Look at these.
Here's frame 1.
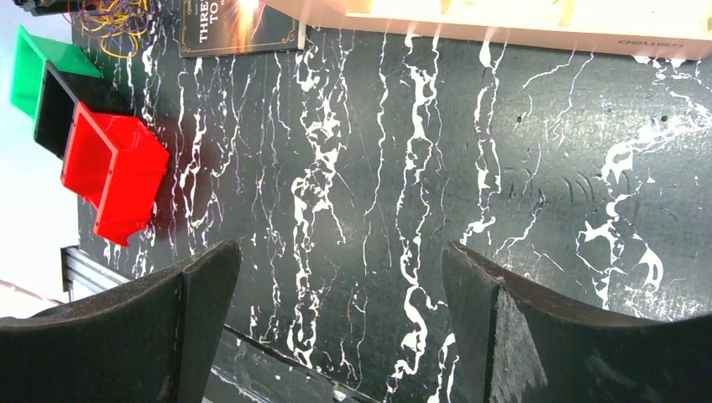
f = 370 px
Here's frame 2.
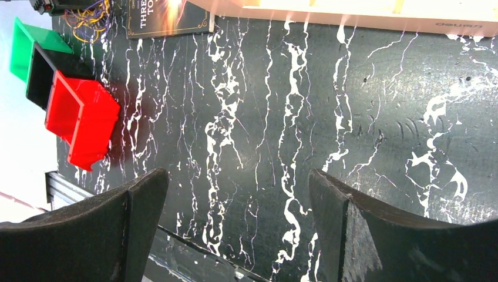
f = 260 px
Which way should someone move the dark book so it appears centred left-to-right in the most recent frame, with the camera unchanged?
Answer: right
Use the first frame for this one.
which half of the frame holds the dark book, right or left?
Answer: left
